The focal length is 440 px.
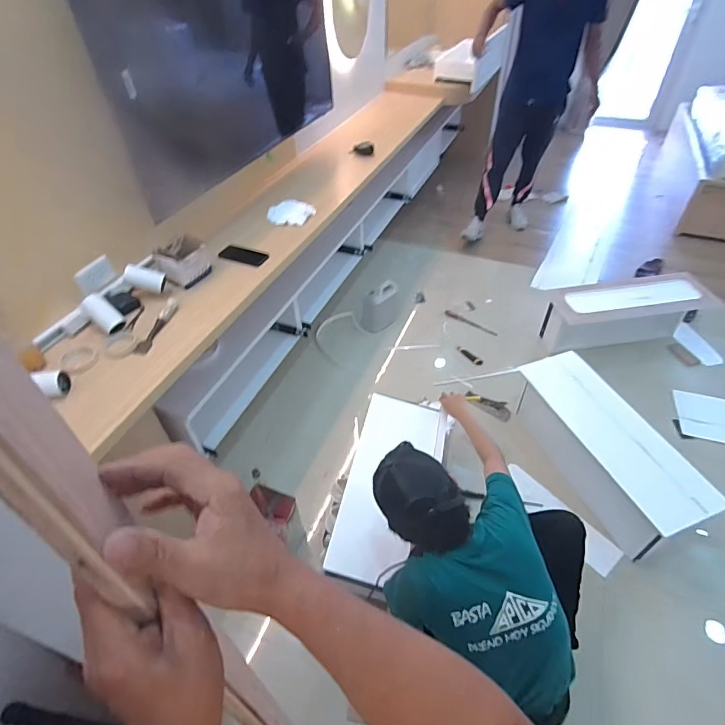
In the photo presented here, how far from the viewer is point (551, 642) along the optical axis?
93.5cm

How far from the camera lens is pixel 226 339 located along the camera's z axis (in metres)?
1.43

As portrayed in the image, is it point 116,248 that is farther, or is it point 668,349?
point 668,349

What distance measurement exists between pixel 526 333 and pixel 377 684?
208.5cm

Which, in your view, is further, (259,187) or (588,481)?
(259,187)

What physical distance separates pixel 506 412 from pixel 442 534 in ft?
3.29

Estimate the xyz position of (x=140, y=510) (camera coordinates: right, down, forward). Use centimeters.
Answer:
(-17.5, 11.7, 34.7)

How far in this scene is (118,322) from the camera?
46.11 inches

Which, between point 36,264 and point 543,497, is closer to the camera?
point 36,264

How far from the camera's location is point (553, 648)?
0.94 metres

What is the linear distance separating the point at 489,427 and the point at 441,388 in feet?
0.90

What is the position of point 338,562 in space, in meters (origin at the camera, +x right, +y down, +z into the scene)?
(-0.065, 0.549, 1.209)

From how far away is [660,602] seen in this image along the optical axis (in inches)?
55.14

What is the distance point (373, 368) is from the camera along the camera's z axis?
214.7 centimetres

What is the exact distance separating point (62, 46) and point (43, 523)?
1.29 meters

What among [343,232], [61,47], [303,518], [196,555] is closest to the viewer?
[196,555]

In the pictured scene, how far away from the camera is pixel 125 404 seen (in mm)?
1018

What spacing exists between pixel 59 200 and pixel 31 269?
18.7cm

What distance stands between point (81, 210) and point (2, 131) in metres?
0.23

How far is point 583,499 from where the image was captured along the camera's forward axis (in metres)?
1.59

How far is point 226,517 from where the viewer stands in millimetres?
290

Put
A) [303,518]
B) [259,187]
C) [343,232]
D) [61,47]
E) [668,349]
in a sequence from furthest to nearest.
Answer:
[668,349] → [343,232] → [259,187] → [303,518] → [61,47]

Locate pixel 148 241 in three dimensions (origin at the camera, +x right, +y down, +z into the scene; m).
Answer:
(-0.655, -0.372, 1.347)
